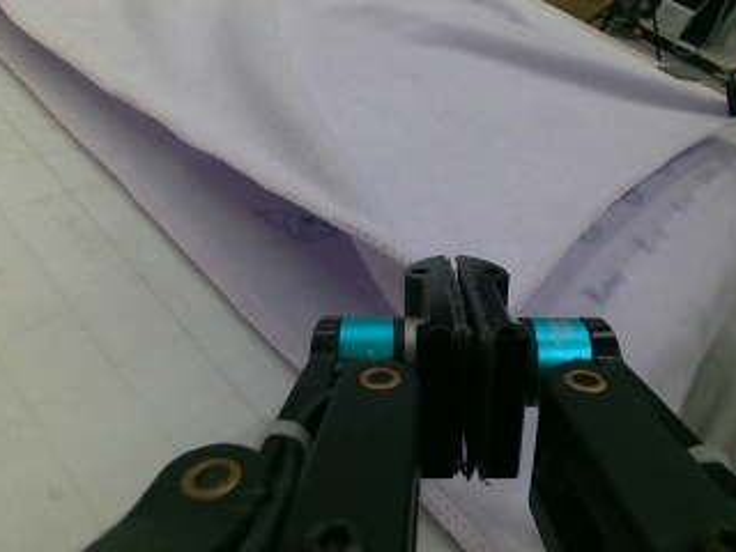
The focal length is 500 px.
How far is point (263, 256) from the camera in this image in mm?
169

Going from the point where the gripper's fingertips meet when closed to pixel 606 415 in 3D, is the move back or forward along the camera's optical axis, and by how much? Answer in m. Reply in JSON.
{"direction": "back", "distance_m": 0.049}

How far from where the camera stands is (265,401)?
0.441ft

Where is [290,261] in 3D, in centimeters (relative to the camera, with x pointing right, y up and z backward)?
(-2.6, 0.5, -17.1)

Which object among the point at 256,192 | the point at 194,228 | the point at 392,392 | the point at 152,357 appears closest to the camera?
the point at 392,392

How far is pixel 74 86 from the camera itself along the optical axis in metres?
0.213

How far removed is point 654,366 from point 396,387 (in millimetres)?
149

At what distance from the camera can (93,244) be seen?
0.158 meters

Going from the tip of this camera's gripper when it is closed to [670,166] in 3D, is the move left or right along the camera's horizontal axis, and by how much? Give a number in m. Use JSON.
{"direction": "right", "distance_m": 0.166}

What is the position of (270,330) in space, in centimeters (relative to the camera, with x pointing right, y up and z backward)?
(-2.8, -1.6, -14.9)

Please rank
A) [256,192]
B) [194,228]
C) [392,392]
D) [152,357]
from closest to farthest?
[392,392] < [152,357] < [194,228] < [256,192]

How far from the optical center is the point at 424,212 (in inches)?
7.92

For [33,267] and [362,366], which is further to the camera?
[33,267]

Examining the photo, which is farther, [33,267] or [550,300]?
[550,300]

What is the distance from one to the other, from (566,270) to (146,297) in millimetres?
155

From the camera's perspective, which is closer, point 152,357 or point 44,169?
point 152,357

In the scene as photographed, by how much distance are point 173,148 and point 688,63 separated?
3.459m

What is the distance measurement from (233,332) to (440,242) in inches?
3.31

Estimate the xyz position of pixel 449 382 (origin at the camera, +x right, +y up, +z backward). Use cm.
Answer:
(1.3, -1.7, -7.8)

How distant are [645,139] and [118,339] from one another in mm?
298

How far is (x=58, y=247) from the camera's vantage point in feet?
0.509

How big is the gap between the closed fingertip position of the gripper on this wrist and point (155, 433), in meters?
0.077

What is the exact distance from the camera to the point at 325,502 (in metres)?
0.051

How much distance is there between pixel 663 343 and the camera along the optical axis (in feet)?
0.611

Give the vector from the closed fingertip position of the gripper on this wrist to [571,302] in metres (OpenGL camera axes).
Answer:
(0.060, -0.004, -0.076)

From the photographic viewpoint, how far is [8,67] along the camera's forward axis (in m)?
0.213

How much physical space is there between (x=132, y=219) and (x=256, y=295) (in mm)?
51
